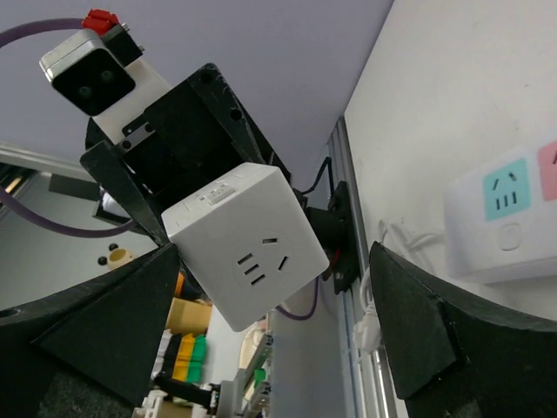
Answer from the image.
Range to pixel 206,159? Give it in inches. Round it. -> 10 in.
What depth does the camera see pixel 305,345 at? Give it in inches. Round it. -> 24 in.
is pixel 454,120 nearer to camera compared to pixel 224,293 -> No.
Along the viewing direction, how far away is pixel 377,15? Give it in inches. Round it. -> 24 in.
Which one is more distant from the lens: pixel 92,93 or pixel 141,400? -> Pixel 92,93.
